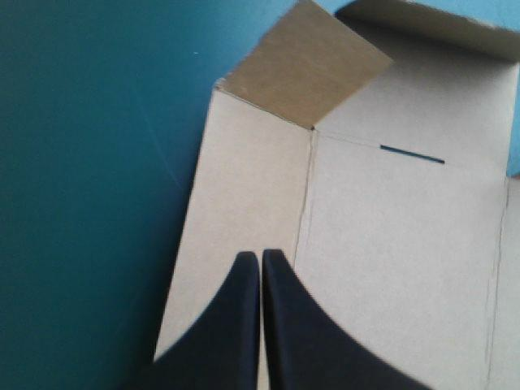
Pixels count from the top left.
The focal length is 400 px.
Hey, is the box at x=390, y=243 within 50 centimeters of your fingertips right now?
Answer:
yes
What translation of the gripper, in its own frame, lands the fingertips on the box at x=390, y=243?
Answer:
right: 10.8 centimeters, down: 9.6 centimeters, forward: 18.4 centimeters
